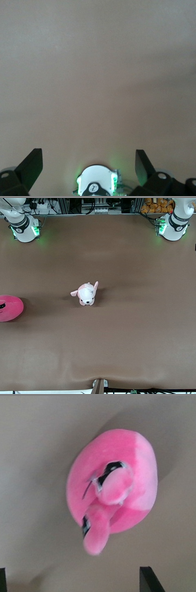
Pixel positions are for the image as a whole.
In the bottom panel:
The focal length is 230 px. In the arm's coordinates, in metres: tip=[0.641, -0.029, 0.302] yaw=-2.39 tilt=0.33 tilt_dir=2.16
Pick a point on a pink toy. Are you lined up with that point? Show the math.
Pink toy: at (113, 488)
Spot straight below the gripper: (86, 470)
Error right in the image ≈ 0.036 m
Error up in the image ≈ 0.008 m (measured parallel to the ground, though from here the point appears below the landing spot)
Image right, in the arm's axes = (cos(yaw), sin(yaw)) = (cos(-2.39), sin(-2.39)) = (-0.731, -0.683)
Image up, in the arm's axes = (-sin(yaw), cos(yaw)) = (0.683, -0.731)
Move = error right × image right + error up × image up = 0.036 × (-0.731, -0.683) + 0.008 × (0.683, -0.731) = (-0.021, -0.030) m
New position = tip + move = (0.641, -0.029) + (-0.021, -0.030) = (0.620, -0.059) m
Length of the move = √((-0.021)² + (-0.030)²) = 0.037 m
Lined up (within 0.02 m)? 0.037 ≥ 0.02, so no
